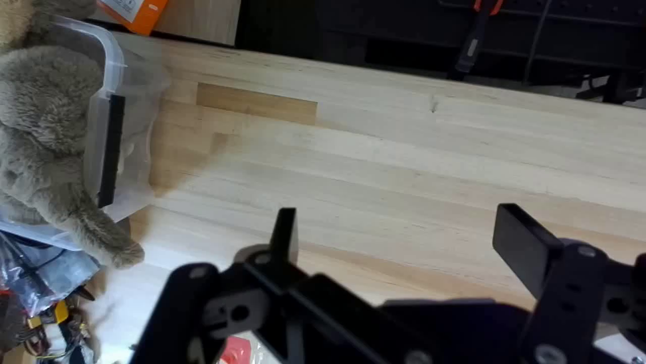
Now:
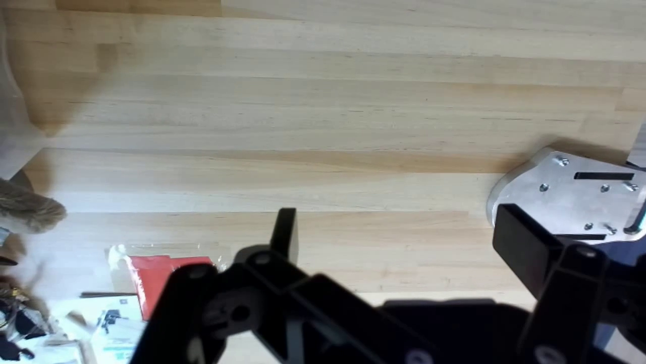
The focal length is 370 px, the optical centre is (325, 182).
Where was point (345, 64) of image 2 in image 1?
[415, 181]
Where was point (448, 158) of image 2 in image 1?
[515, 297]
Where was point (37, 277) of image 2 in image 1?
[104, 317]
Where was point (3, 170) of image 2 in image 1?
[115, 214]
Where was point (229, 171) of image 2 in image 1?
hidden
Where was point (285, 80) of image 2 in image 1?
[357, 185]
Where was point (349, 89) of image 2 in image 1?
[415, 204]
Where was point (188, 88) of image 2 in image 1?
[273, 177]
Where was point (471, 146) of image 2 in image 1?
hidden
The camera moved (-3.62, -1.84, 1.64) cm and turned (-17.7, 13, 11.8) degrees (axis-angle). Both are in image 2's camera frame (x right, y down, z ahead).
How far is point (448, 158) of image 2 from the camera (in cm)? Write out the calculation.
Match in image 1: (515, 297)
Lens distortion: small
Corrected for the turn = (515, 297) rotated by (17.7, -13, -11.8) degrees = (420, 147)
Shift in x = 420 - 448 = -28 px
Pixels from centre = 420 - 325 = 95 px
Depth = (focal length * move right - pixels from centre * move ahead) / shift = (370 * (-3.62) - 95 * 1.64) / (-28) = (-1339.4 - 155.8) / (-28) = -1495.2 / (-28) = 53.4 cm
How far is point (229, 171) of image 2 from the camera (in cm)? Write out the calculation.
Match in image 1: hidden, so can't triangulate
Depth ~ 52.8 cm
